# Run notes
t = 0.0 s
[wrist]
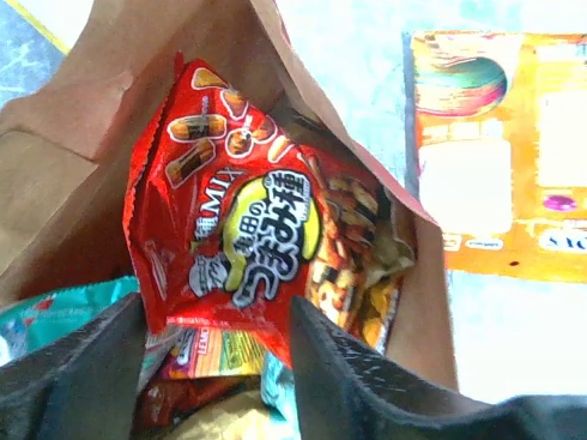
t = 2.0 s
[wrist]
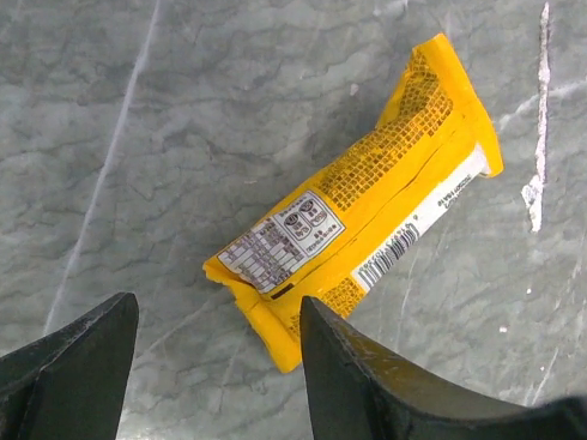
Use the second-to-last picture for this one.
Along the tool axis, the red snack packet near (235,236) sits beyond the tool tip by 0.021 m.
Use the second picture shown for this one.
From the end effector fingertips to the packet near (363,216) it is 0.059 m.
